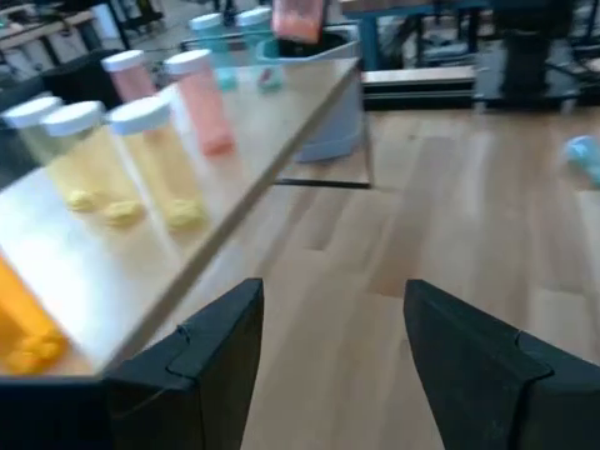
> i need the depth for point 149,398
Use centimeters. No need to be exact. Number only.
4
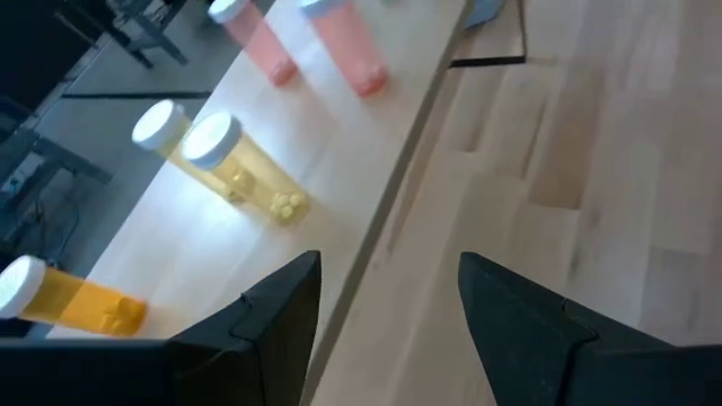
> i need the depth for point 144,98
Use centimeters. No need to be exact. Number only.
291
